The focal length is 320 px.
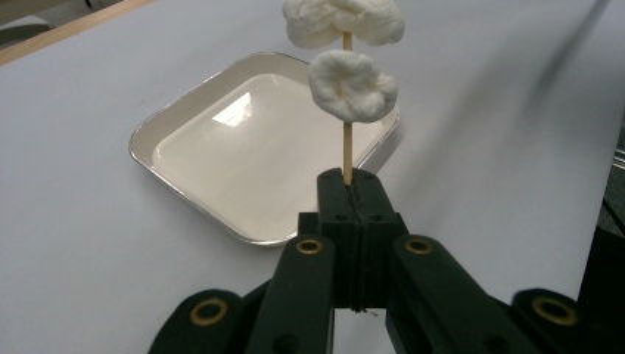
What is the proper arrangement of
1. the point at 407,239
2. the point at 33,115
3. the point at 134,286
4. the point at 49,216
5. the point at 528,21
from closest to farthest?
1. the point at 407,239
2. the point at 134,286
3. the point at 49,216
4. the point at 33,115
5. the point at 528,21

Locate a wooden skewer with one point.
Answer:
(347, 151)

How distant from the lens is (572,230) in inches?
7.18

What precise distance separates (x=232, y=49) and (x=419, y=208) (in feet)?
0.81

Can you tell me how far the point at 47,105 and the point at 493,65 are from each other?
39.9 centimetres

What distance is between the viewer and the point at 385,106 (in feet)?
0.34

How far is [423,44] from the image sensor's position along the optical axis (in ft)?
1.04

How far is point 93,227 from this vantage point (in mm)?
198

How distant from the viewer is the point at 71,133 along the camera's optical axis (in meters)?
0.26

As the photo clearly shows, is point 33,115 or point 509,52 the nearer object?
point 33,115

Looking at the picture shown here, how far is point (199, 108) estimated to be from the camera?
0.845 feet

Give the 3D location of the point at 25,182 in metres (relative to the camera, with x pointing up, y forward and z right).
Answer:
(-0.003, 0.224, -0.203)

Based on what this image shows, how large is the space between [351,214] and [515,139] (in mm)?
202

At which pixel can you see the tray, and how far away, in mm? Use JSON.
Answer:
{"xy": [243, 161], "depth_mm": 226}

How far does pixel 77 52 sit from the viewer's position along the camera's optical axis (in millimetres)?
337

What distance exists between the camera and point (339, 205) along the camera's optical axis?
90 mm

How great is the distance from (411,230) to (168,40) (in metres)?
0.32

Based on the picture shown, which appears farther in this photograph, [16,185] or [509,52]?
[509,52]

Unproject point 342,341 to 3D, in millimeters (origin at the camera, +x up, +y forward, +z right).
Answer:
(-79, 153, 14)
